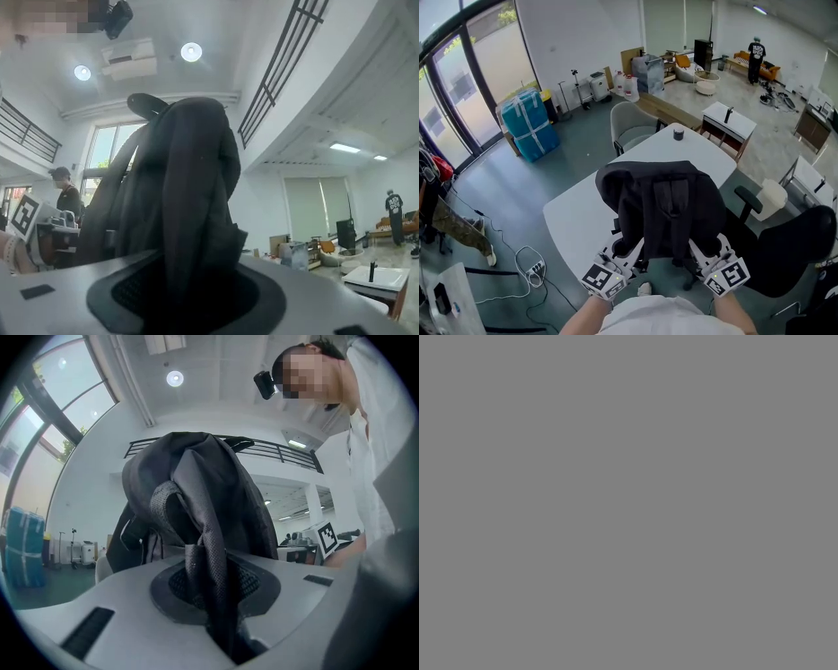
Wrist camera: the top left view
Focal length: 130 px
1. Depth of the surface at [104, 165] from the viewer? Roughly is fine. Write numbers in words.
Three hundred eighteen centimetres.
2. Depth of the surface at [110, 82] from the viewer? Roughly is fine. Write numbers in words.
Two hundred ninety-three centimetres.
3. Depth of the surface at [78, 143] from the viewer? Roughly is fine. Write numbers in words.
Two hundred ninety-six centimetres.
4. Depth of the surface at [106, 92] from the viewer? Roughly is fine. Write numbers in words.
Three hundred fourteen centimetres.
5. Depth of the surface at [82, 76] from the viewer? Roughly is fine. Write numbers in words.
Two hundred thirty centimetres.
6. Depth of the surface at [293, 225] from the viewer? Roughly is fine. Write numbers in words.
Three hundred eight centimetres.
7. Work out how far the surface at [100, 70] is from the camera's viewpoint. Roughly is fine. Write numbers in words.
Two hundred fifty-two centimetres.
